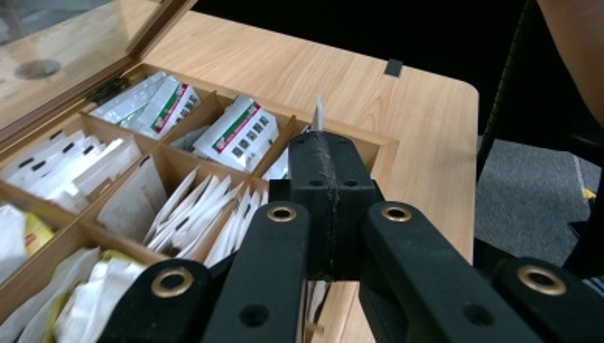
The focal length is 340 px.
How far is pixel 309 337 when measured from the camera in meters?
0.15

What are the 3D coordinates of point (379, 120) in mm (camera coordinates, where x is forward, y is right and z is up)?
(391, 88, 58)

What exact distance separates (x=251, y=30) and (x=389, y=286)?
20.59 inches

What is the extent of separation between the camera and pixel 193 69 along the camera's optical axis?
1.414 ft

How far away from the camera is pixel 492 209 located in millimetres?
1190

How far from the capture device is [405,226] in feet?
0.25

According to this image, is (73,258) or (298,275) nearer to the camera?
(298,275)

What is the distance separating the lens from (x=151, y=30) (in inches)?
9.69

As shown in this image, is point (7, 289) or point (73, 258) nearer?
point (7, 289)

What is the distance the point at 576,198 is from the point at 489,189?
0.33m

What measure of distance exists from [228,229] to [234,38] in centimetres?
39.9

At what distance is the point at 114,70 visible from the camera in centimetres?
26.0

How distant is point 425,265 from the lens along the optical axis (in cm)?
6.2

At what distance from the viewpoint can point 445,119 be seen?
15.99 inches

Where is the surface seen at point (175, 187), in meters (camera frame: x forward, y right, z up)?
(0.243, -0.092, -0.012)

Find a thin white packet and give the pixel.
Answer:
[319,114]

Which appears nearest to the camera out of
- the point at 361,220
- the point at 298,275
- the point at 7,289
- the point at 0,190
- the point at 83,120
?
the point at 298,275

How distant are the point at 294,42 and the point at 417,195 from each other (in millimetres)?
313
